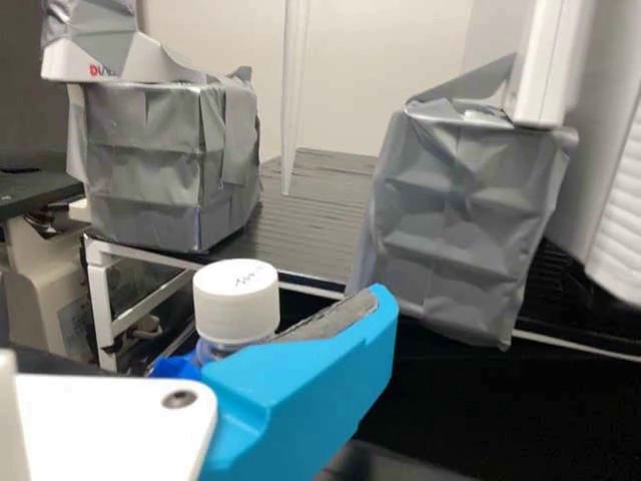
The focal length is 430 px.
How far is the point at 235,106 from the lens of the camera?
32.2 centimetres

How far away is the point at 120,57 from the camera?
299 mm

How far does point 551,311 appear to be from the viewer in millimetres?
272

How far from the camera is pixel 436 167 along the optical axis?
21.9 cm

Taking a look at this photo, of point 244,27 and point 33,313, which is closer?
point 33,313

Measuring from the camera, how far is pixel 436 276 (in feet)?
0.785

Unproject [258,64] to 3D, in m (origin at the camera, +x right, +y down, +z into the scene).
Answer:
(-0.110, -0.317, 0.789)

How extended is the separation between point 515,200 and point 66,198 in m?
0.335

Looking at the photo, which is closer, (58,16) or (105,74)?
(58,16)

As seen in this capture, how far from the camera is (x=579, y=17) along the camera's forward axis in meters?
0.185

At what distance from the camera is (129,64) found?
0.305 metres

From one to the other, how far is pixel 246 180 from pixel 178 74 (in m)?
0.092

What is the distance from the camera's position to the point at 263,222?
39.8cm

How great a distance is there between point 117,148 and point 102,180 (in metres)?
0.028

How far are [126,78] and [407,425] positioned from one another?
37.4cm

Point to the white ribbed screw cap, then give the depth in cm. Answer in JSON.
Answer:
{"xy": [235, 291], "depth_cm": 18.9}

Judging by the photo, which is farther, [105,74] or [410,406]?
[410,406]

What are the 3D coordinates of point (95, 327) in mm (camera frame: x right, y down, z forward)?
(-190, 73, 374)
